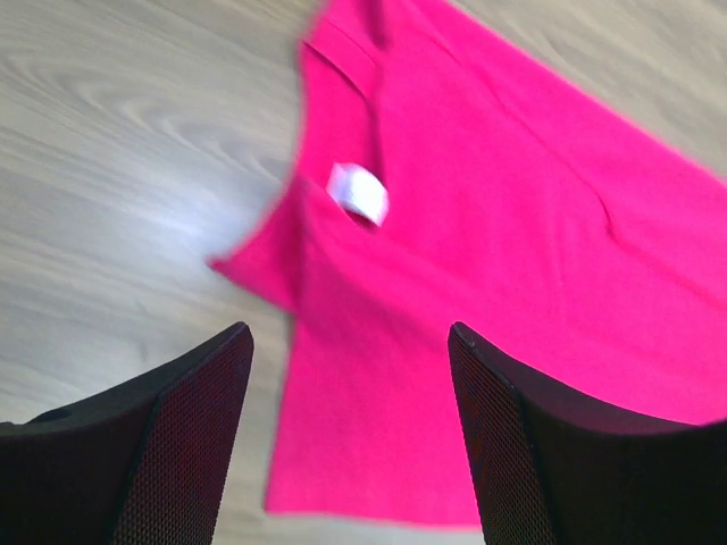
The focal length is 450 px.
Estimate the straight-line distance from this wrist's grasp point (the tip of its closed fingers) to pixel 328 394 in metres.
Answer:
0.15

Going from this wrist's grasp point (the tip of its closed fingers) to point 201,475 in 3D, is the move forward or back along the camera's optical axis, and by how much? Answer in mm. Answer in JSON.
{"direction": "back", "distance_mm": 46}

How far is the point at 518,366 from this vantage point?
0.10 meters

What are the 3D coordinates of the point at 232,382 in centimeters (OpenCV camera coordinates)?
(-3.8, 2.9, 12.5)

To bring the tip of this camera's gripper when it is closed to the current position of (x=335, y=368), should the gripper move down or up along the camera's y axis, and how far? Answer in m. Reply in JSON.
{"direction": "down", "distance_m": 0.041}

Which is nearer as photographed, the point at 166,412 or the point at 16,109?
the point at 166,412

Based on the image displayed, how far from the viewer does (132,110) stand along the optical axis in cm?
25.1

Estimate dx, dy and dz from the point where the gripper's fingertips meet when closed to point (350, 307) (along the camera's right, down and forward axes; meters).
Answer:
(-0.005, 0.002, 0.137)

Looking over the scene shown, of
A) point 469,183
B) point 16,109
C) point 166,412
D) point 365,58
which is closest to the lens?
point 166,412

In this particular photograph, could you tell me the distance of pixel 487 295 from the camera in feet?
1.03

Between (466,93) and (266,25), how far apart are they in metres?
0.14

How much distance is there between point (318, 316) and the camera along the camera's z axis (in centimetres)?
28.1

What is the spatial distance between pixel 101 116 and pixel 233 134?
71 millimetres

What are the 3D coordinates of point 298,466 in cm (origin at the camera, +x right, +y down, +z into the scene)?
(-4.4, 11.9, 28.0)

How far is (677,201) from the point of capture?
0.37m

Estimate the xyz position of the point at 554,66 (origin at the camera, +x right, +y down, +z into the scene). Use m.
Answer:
(0.142, -0.161, 0.333)

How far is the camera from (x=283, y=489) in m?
0.28

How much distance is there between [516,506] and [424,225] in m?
0.23

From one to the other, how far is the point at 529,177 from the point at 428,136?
85mm

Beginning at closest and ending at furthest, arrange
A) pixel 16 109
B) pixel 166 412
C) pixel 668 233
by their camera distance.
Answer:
pixel 166 412
pixel 16 109
pixel 668 233

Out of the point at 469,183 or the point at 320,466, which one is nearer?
the point at 320,466

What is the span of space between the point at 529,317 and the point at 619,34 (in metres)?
0.24

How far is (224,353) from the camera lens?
0.391ft

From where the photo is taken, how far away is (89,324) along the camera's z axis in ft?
0.81

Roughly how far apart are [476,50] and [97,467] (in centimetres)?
33.2

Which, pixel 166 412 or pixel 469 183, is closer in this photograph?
pixel 166 412

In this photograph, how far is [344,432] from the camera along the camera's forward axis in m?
0.29
